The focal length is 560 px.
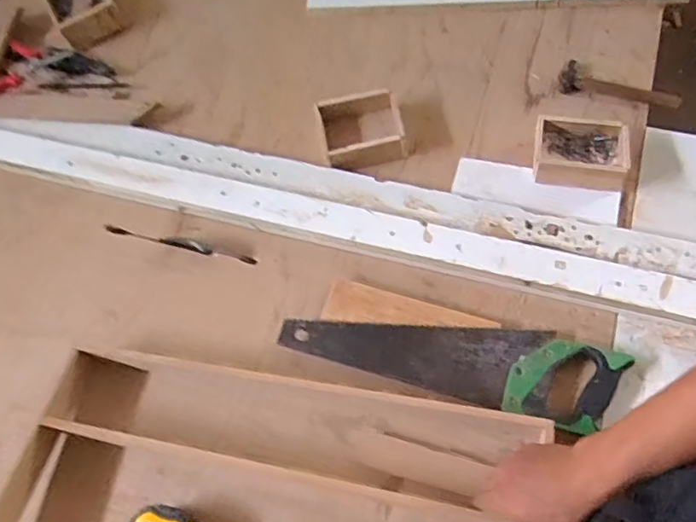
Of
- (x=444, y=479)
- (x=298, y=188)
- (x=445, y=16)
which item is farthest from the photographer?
(x=445, y=16)

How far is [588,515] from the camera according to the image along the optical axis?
0.482 meters

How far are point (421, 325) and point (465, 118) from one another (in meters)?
0.354

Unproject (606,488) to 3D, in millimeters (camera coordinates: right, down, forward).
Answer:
(235, 206, 475)

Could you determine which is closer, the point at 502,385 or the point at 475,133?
the point at 502,385

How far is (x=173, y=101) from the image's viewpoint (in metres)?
0.973

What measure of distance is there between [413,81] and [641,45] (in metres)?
0.377

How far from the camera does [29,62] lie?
1032 mm

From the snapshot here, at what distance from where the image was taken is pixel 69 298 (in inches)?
33.25

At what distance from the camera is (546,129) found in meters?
0.792

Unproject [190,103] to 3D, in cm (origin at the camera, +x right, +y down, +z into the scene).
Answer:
(-25.4, -26.0, 97.2)

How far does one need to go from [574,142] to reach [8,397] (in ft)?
2.799

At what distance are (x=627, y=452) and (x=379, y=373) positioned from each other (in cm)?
31.2

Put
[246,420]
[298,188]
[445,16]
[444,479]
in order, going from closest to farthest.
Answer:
[444,479]
[246,420]
[298,188]
[445,16]

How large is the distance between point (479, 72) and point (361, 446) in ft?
2.024

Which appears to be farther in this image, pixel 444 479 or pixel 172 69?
pixel 172 69

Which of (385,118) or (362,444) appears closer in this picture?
(362,444)

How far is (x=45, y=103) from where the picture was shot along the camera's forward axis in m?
1.012

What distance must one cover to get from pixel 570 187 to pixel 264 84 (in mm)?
539

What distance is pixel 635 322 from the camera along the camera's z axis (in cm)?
68.1

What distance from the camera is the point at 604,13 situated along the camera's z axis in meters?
0.873

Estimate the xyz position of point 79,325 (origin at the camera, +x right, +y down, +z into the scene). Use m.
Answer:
(-0.365, 0.090, 0.823)

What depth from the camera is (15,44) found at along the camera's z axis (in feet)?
3.520
